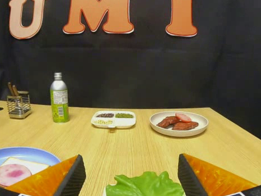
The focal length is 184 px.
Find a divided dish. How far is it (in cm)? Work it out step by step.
Position in the image: (113, 120)
Edge pixels: (91, 119), (136, 119)
Size in the image = 136 - 91 = 45 px
True size ≈ 16.3 cm
Distance = focal length × true size / size in the image = 184 × 16.3 / 45 = 66.6 cm
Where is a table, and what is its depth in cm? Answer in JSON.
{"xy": [128, 143], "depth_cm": 49.2}
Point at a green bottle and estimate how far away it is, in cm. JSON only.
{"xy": [58, 98], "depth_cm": 61.1}
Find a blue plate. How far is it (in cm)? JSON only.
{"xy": [18, 152], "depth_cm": 31.9}
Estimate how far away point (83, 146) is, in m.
0.458
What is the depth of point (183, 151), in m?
0.436
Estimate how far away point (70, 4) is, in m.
0.857
